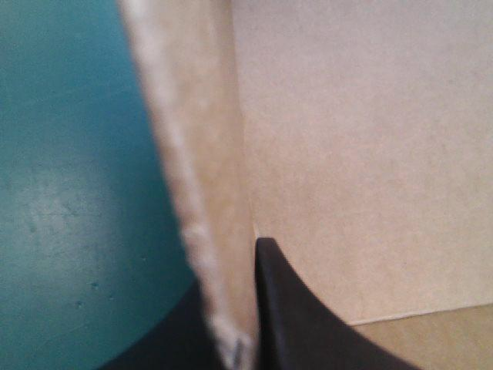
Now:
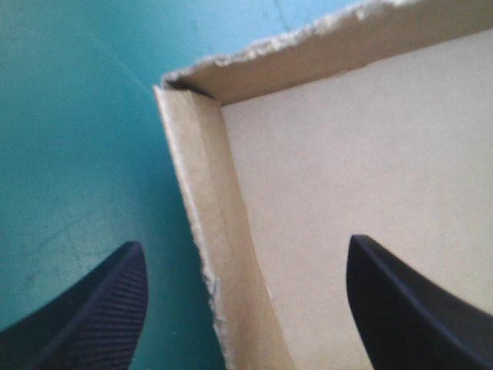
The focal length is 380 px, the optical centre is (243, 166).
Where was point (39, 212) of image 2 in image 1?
out of view
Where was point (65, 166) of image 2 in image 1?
[18, 57]
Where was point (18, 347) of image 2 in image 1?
on the gripper
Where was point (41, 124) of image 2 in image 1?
out of view
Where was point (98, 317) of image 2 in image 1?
on the gripper
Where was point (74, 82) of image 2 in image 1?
out of view
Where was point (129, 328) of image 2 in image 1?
on the gripper
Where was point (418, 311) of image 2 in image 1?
on the gripper
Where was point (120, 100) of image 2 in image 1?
out of view
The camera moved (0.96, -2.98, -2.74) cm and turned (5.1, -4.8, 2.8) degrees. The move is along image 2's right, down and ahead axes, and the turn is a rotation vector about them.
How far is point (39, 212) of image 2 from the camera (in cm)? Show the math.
Same point in image 1: out of view, so can't triangulate
Depth by eye ≈ 22.5 cm
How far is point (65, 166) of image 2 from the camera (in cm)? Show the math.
Same point in image 1: (18, 57)
Lens distortion: small
With the camera's turn undone = (18, 57) rotated by (-5.1, 4.8, -2.8) degrees = (59, 106)
Disparity in y = 106 - 166 = -60 px
Pixels from centre = 106 - 166 = -60 px
Depth = (focal length × move down - pixels from centre × move ahead) / disparity = (380 × (-2.98) - (-60) × (-2.74)) / (-60) = (-1132.4 - 164.4) / (-60) = -1296.8 / (-60) = 21.6 cm
